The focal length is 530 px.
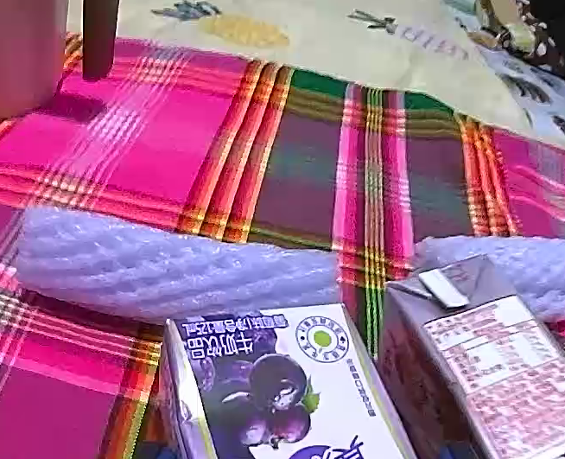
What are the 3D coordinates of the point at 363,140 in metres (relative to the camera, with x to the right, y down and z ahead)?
(0.046, -0.052, 0.304)

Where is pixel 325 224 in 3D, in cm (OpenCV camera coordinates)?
(1.9, -0.2, 23.9)

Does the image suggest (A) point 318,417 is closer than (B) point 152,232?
Yes

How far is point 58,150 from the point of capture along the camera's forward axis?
244mm

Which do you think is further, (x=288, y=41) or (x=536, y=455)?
(x=288, y=41)

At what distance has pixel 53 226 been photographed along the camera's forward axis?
159mm

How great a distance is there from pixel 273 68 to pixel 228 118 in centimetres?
7.4

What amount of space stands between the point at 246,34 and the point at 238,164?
0.41 metres

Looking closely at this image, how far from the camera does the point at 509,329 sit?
0.13 m

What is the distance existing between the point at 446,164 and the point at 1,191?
0.23 meters

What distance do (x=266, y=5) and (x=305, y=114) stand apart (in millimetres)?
487

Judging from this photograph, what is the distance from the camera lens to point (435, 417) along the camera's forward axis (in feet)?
0.43

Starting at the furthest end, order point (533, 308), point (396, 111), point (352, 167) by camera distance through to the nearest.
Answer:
point (396, 111), point (352, 167), point (533, 308)

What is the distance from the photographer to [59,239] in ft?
0.52

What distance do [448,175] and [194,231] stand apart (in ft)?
0.49

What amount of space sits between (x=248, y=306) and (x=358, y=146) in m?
0.16

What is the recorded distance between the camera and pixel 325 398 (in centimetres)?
11.6

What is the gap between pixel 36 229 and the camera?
159 mm

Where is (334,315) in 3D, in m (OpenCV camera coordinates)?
(0.014, 0.022, 0.136)

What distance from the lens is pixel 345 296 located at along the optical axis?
0.680 ft

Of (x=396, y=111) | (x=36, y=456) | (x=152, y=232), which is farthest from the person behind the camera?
(x=396, y=111)

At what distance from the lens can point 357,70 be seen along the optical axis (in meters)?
0.59

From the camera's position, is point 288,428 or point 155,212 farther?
point 155,212
